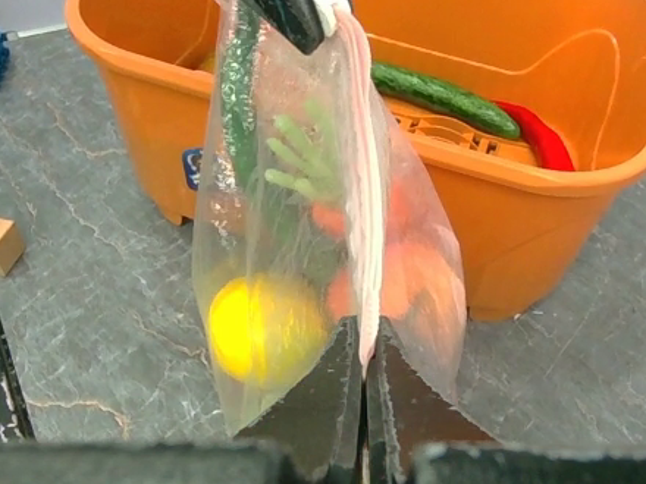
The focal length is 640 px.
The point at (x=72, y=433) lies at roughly 40.0 centimetres from the camera.
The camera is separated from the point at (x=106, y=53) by 38.6 centimetres.
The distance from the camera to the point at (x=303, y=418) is 8.7 centimetres.
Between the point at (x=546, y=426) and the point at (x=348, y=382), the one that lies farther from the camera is the point at (x=546, y=426).
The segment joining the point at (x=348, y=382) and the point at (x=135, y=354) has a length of 36.4 centimetres.
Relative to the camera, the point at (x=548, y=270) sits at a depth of 40.8 centimetres.
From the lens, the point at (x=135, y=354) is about 43.7 centimetres away.
